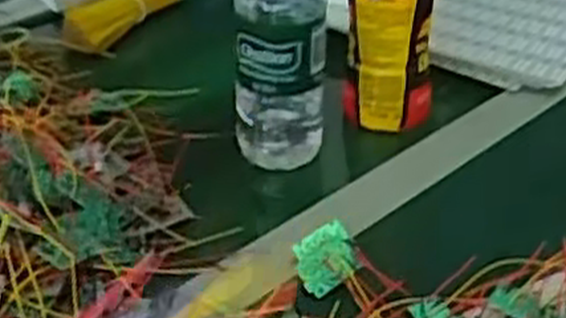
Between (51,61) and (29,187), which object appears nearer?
(29,187)

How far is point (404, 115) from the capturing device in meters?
0.771

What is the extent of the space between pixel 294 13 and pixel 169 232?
0.571ft

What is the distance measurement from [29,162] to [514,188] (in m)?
0.331

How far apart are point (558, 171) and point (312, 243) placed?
8.31 inches

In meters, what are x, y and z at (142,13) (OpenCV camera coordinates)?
(-0.135, -0.140, 0.972)

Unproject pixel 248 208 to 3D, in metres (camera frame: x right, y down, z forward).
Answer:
(-0.024, 0.035, 0.703)

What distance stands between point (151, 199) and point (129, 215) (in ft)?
0.097

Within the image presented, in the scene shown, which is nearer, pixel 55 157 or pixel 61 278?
pixel 61 278

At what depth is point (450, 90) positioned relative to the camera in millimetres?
810

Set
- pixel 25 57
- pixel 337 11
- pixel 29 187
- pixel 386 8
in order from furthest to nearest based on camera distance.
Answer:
1. pixel 337 11
2. pixel 25 57
3. pixel 386 8
4. pixel 29 187

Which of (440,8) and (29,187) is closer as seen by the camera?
(29,187)

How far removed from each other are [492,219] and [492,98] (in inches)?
6.47

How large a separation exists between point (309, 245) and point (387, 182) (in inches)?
4.30

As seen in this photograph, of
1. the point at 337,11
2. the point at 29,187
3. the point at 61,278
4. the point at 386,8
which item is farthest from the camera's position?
the point at 337,11

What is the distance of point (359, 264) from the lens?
1.979ft

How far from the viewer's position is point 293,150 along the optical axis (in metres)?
0.733

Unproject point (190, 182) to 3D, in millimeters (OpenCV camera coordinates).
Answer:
(-65, 16, 706)

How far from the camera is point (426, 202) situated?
689mm

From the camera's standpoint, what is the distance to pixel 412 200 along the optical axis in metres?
0.687

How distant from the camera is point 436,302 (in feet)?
1.883

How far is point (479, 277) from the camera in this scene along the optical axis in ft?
1.920

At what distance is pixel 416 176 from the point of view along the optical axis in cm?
70.6
